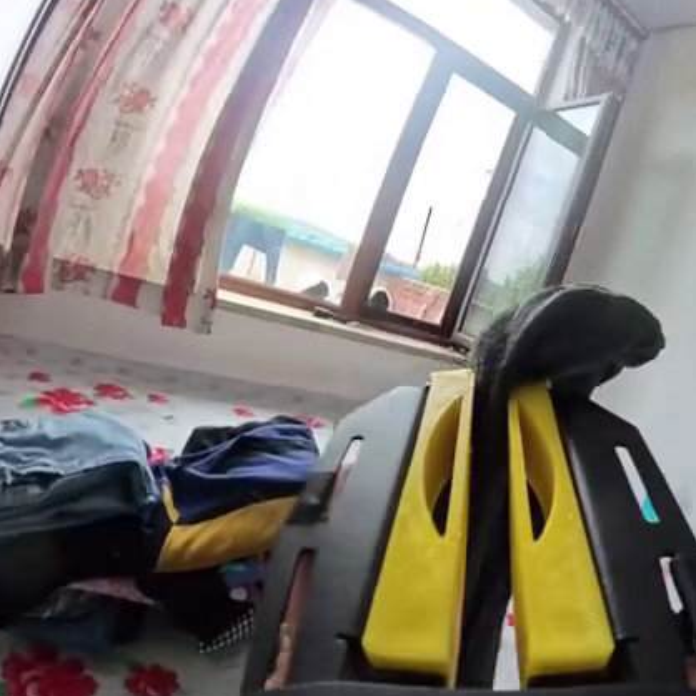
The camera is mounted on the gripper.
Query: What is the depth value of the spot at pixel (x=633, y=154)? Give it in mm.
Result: It's about 2183 millimeters away.
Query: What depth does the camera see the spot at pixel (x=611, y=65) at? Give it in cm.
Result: That's 216.5 centimeters.
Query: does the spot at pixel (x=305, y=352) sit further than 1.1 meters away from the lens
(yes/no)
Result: Yes.
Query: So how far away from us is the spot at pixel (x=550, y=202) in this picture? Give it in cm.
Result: It's about 233.9 centimeters away.
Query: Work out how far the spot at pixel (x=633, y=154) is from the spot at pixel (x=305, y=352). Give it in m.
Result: It comes to 2.097 meters.
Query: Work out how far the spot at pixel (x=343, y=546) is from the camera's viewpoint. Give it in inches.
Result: Roughly 3.0 inches.
